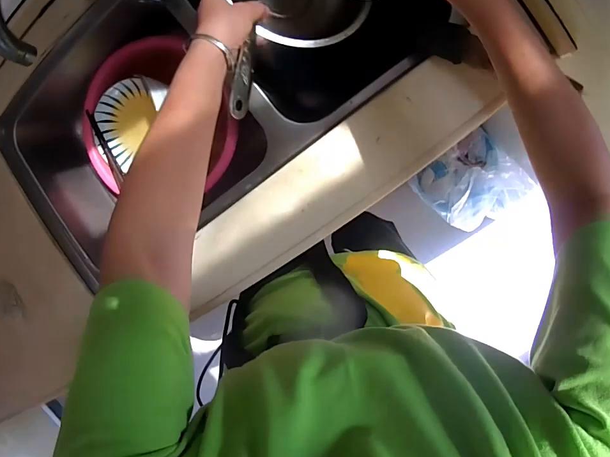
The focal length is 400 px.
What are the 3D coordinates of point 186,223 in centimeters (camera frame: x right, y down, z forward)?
(-9.2, -0.3, 29.9)

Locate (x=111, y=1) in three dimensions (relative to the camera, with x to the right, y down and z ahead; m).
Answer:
(-0.276, -0.335, 0.458)

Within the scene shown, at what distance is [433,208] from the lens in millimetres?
976

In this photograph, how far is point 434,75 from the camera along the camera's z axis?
16.99 inches

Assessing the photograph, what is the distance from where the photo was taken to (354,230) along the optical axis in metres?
0.991

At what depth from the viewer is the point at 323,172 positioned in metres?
0.477

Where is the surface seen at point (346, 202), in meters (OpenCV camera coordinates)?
(0.051, -0.031, 0.483)

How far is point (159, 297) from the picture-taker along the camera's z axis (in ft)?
0.770

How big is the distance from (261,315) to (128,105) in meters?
0.457

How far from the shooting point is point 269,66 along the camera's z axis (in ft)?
2.010

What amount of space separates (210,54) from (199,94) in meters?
0.045

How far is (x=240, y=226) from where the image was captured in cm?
49.7

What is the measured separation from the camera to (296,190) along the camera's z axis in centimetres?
48.6

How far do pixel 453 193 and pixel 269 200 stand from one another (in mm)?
623

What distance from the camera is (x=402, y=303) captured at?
1.423 feet
